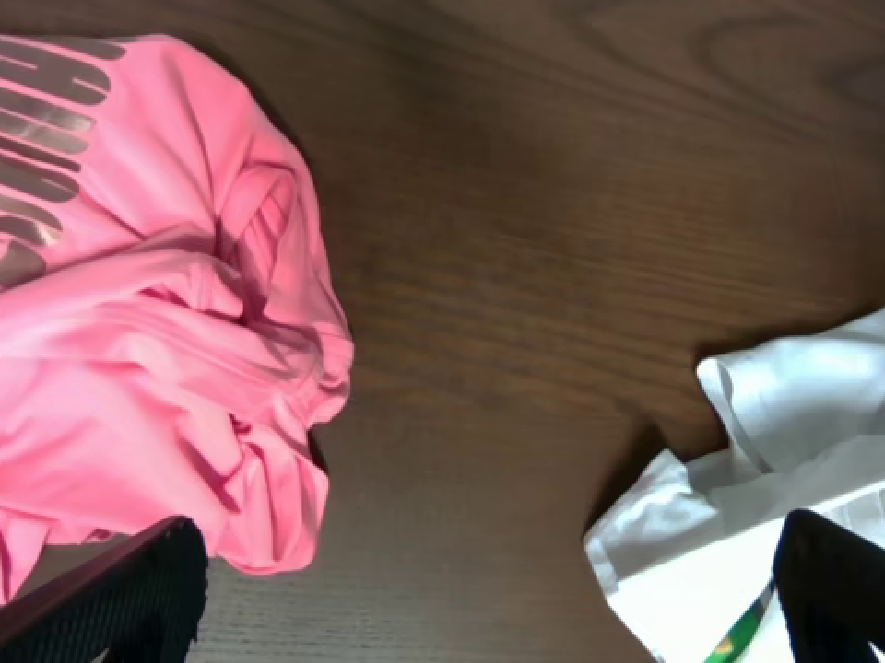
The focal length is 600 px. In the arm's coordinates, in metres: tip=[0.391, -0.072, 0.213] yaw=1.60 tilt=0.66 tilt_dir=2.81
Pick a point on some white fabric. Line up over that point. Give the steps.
White fabric: at (852, 450)
Going straight down, the gripper lands at: (359, 462)
Gap right in the image ≈ 0.266 m
Gap up in the image ≈ 0.007 m
Image right, in the arm's axes = (cos(yaw), sin(yaw)) = (cos(1.60), sin(1.60)) = (-0.029, 1.000)
Image up, in the arm's axes = (-sin(yaw), cos(yaw)) = (-1.000, -0.029)
Move = gap right × image right + gap up × image up = 0.266 × (-0.029, 1.000) + 0.007 × (-1.000, -0.029) = (-0.015, 0.266) m
Goal = tip + move = (0.391, -0.072) + (-0.015, 0.266) = (0.376, 0.194) m
Distance to move = √((-0.015)² + 0.266²) = 0.266 m
Lined up already (within 0.02 m)? 0.266 ≥ 0.02, so no
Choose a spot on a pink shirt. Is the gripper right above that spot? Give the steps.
Pink shirt: at (107, 396)
Going straight down, the gripper lands at: (359, 462)
Gap right in the image ≈ -0.106 m
Gap up in the image ≈ 0.028 m
Image right, in the arm's axes = (cos(yaw), sin(yaw)) = (cos(1.60), sin(1.60)) = (-0.029, 1.000)
Image up, in the arm's axes = (-sin(yaw), cos(yaw)) = (-1.000, -0.029)
Move = gap right × image right + gap up × image up = -0.106 × (-0.029, 1.000) + 0.028 × (-1.000, -0.029) = (-0.025, -0.107) m
Goal = tip + move = (0.391, -0.072) + (-0.025, -0.107) = (0.366, -0.179) m
Distance to move = √((-0.025)² + (-0.107)²) = 0.110 m
Lined up (within 0.02 m)? 0.110 ≥ 0.02, so no
